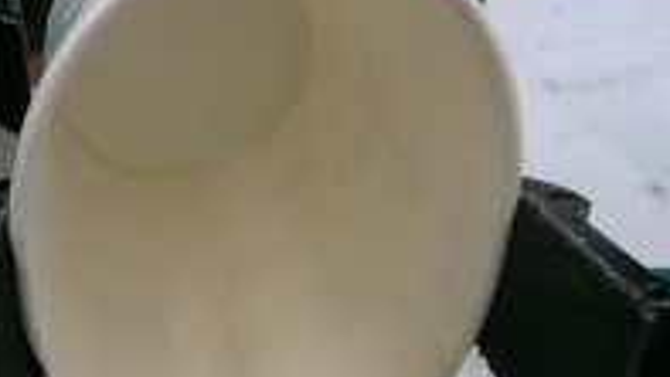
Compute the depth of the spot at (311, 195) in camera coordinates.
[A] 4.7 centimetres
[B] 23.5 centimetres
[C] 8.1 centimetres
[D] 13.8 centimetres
[D]
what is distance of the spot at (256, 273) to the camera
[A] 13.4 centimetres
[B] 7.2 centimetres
[A]
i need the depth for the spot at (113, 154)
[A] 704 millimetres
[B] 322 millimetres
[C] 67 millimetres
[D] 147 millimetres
[D]
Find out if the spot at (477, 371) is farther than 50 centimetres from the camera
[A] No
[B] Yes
[A]
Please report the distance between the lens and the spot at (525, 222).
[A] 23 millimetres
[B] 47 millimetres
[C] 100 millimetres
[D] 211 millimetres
[C]
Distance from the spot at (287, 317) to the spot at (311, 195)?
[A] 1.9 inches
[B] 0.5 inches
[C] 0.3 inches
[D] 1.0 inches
[D]
